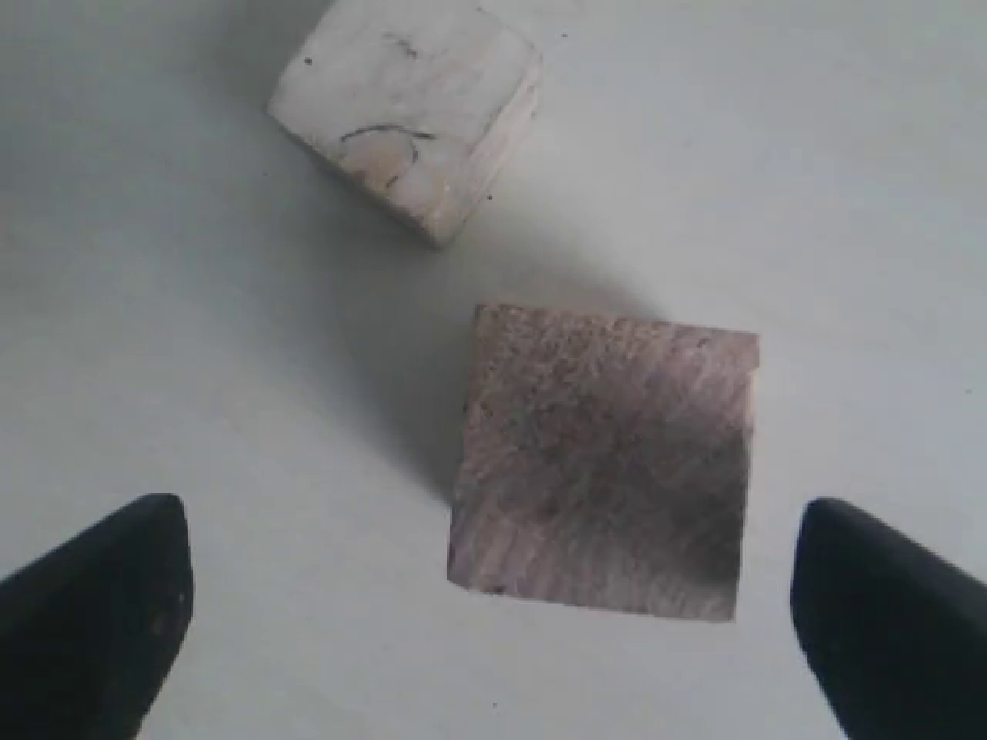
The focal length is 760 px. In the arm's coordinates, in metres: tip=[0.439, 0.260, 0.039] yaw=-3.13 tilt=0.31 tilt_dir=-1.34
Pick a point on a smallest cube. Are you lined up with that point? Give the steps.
Smallest cube: at (409, 108)
Where the gripper would land: (502, 538)
Gap right in the picture ≈ -0.020 m
Gap up in the picture ≈ 0.075 m
Picture right, in the arm's axes = (cos(yaw), sin(yaw)) = (cos(-3.13), sin(-3.13)) = (-1.000, -0.012)
Picture up, in the arm's axes = (-sin(yaw), cos(yaw)) = (0.012, -1.000)
Move = gap right × picture right + gap up × picture up = -0.020 × (-1.000, -0.012) + 0.075 × (0.012, -1.000) = (0.021, -0.075) m
New position = tip + move = (0.439, 0.260) + (0.021, -0.075) = (0.460, 0.185) m
Distance to move = √(0.021² + (-0.075)²) = 0.078 m
Lined up (within 0.02 m)? 0.078 ≥ 0.02, so no
